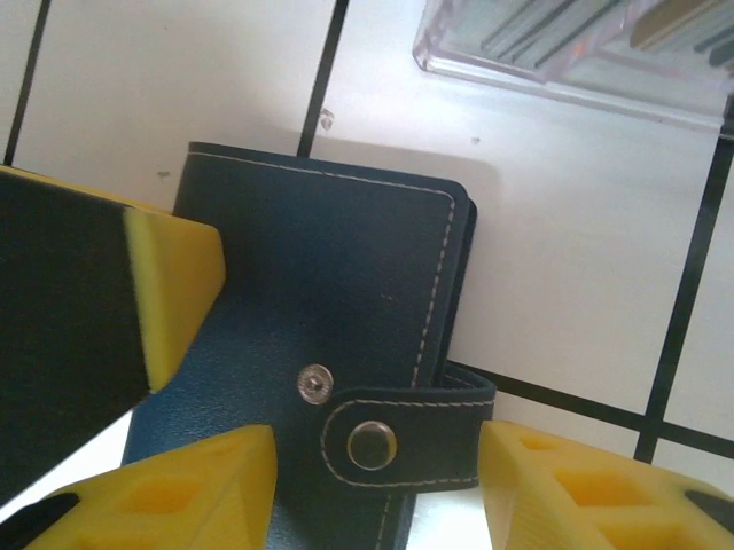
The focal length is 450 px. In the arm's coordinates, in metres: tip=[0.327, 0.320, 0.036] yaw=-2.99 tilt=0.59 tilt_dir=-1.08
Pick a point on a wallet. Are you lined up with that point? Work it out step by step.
Wallet: at (319, 344)
Going straight down, the gripper lands at: (380, 441)
Gap right in the picture: about -0.015 m
Gap up in the picture: about 0.021 m
Picture right, in the arm's axes = (cos(yaw), sin(yaw)) = (cos(-2.99), sin(-2.99)) = (-0.989, -0.151)
Picture up, in the arm's axes = (-sin(yaw), cos(yaw)) = (0.151, -0.989)
Move = gap right * picture right + gap up * picture up = -0.015 * (-0.989, -0.151) + 0.021 * (0.151, -0.989) = (0.018, -0.019) m
Target = tip + move = (0.327, 0.320) + (0.018, -0.019) = (0.345, 0.301) m
Distance to move = sqrt(0.018^2 + (-0.019)^2) = 0.026 m
Lined up (within 0.02 m)? 0.026 >= 0.02, so no
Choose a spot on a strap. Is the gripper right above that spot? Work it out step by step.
Strap: at (414, 432)
Going straight down, the gripper lands at: (380, 441)
Gap right in the picture: about 0.007 m
Gap up in the picture: about 0.002 m
Picture right, in the arm's axes = (cos(yaw), sin(yaw)) = (cos(-2.99), sin(-2.99)) = (-0.989, -0.151)
Picture up, in the arm's axes = (-sin(yaw), cos(yaw)) = (0.151, -0.989)
Move = gap right * picture right + gap up * picture up = 0.007 * (-0.989, -0.151) + 0.002 * (0.151, -0.989) = (-0.007, -0.003) m
Target = tip + move = (0.327, 0.320) + (-0.007, -0.003) = (0.320, 0.317) m
Distance to move = sqrt((-0.007)^2 + (-0.003)^2) = 0.008 m
Lined up (within 0.02 m)? 0.008 < 0.02, so yes
